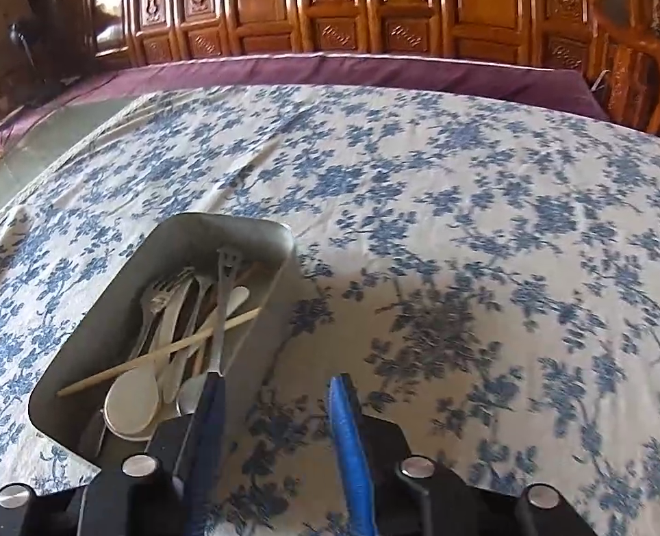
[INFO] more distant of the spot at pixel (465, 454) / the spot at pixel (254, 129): spot at pixel (254, 129)
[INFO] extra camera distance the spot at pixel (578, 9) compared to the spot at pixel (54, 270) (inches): 19.8
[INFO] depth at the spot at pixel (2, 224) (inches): 18.3
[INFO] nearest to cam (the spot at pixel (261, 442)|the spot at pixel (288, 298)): spot at pixel (261, 442)
